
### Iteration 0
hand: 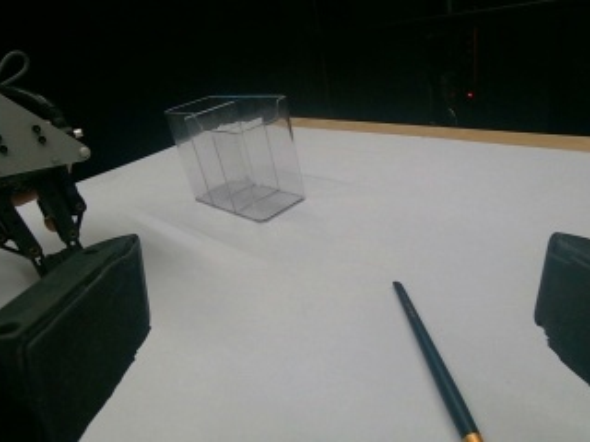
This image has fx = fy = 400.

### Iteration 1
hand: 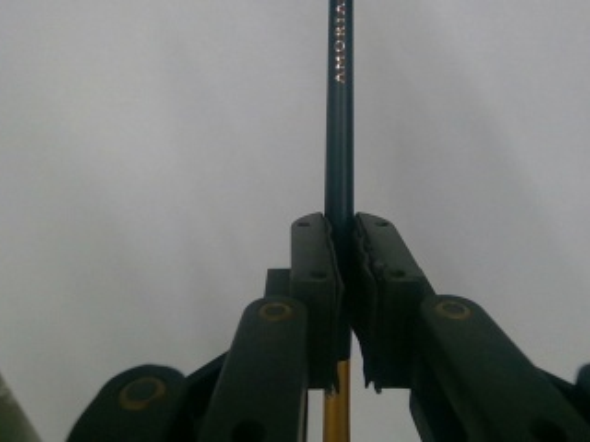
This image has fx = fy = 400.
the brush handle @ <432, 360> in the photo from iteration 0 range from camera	0.191 m.
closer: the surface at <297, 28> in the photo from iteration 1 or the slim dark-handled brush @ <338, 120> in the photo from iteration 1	The slim dark-handled brush @ <338, 120> in the photo from iteration 1.
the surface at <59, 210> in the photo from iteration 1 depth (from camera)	0.193 m.
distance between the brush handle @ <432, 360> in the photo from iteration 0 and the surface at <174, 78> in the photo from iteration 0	1.003 m.
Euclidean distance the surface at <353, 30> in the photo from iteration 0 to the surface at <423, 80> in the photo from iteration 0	0.352 m.
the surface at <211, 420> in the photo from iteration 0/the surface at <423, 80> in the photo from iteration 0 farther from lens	The surface at <423, 80> in the photo from iteration 0.
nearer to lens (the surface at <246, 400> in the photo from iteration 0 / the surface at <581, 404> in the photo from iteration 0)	The surface at <581, 404> in the photo from iteration 0.
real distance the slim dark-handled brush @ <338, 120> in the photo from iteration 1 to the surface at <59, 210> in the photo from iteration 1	0.158 m.
